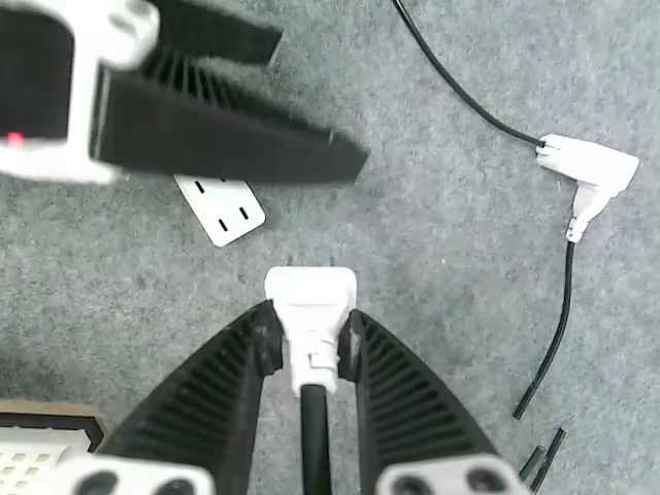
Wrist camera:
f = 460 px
Tell me how far into the scene the grey carpet at 444,308 sits, measured from the camera. I need it in mm. Format: JSON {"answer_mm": 294}
What's the z-distance of the loose outlet socket at 219,208 from the camera? I need it in mm. Format: JSON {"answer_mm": 233}
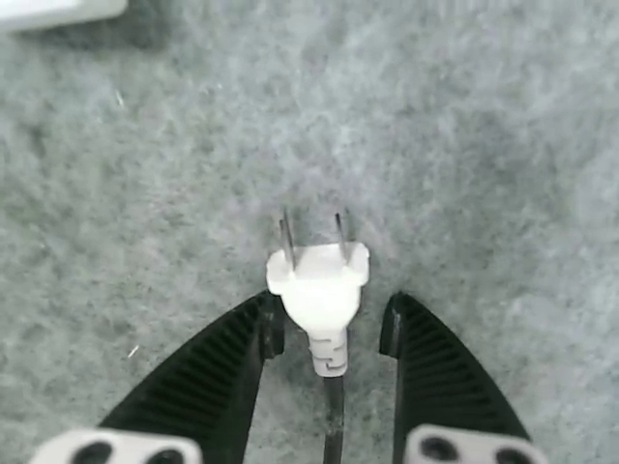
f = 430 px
Tell me how far into the scene point 539,211 sits, measured from the camera. I need it in mm. Format: JSON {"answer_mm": 106}
What's the z-distance of the white two-prong plug at 318,275 from the camera? I need it in mm. Format: JSON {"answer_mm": 103}
